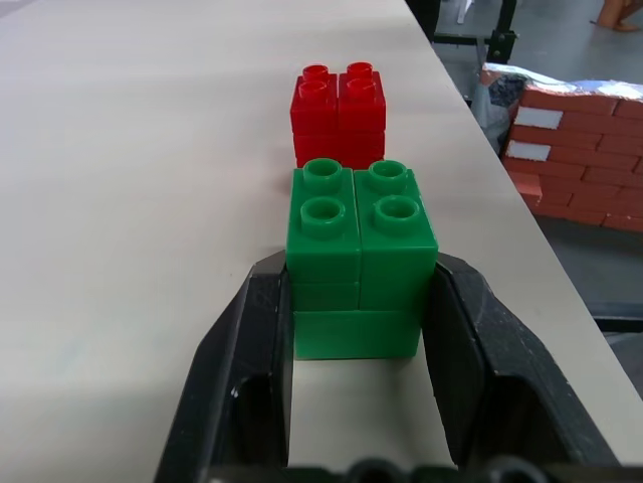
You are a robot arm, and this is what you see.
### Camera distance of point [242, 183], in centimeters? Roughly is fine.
approx. 16 centimeters

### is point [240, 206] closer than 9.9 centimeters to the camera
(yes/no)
no

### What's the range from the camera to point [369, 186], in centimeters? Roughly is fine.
approx. 10 centimeters

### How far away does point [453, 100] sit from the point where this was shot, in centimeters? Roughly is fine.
approx. 21 centimeters

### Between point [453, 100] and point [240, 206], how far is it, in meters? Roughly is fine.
approx. 0.13 meters

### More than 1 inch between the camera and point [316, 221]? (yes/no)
yes

